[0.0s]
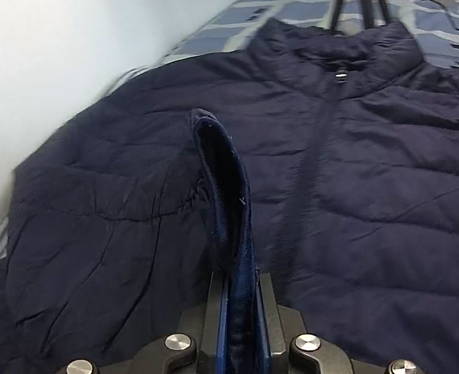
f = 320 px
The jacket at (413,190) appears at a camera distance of 7.5 in.
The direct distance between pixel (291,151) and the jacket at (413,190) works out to 3.9 in.
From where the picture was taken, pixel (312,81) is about 11.2 in away.
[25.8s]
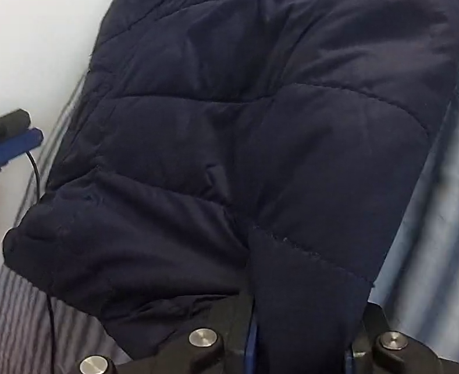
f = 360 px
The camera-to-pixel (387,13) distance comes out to 4.5 in.
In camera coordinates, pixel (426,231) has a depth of 5.6 in.
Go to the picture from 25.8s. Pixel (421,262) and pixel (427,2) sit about 4.3 in from each other.
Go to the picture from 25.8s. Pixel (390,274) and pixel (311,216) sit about 2.9 in from each other.
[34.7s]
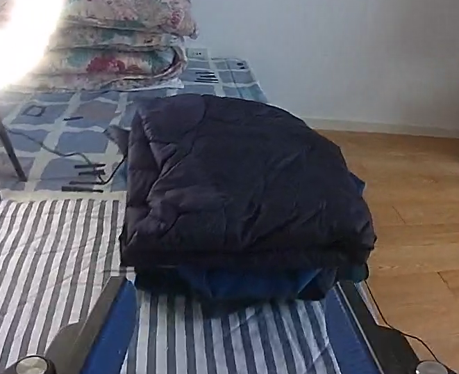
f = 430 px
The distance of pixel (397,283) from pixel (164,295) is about 28.8 in.
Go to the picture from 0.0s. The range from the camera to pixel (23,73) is 11.7 in.
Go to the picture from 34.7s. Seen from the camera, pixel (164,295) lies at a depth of 19.6 in.
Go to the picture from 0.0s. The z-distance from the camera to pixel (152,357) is 2.6 in.
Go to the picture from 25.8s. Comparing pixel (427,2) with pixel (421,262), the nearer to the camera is pixel (427,2).
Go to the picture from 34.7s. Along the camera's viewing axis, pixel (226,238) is 16.5 in out.
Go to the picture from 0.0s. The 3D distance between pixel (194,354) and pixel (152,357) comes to 0.4 in.
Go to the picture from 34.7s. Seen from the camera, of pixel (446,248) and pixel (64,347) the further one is pixel (446,248).
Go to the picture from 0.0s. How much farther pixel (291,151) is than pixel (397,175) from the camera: 1.6 in.
